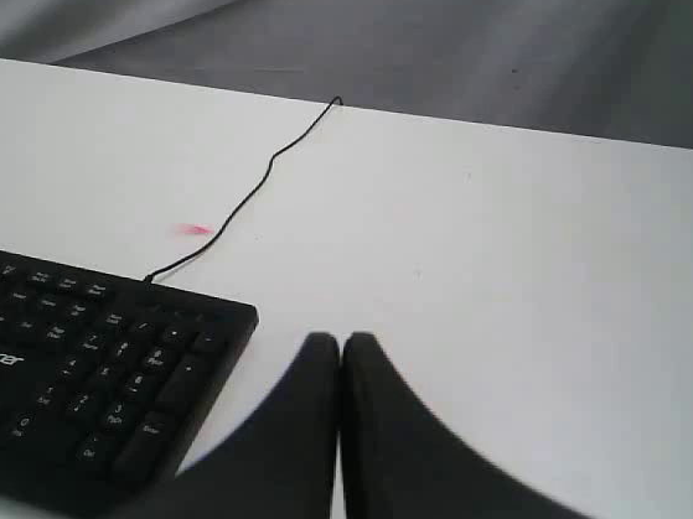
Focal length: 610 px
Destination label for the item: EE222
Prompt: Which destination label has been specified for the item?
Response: EE222

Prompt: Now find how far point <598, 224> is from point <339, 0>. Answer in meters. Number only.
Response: 0.782

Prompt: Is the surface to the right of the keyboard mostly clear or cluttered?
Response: Mostly clear

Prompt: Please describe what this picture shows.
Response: A black keyboard with a cable lies on a white surface in front of a grey backdrop, with dark gripper fingers visible at the bottom edge.

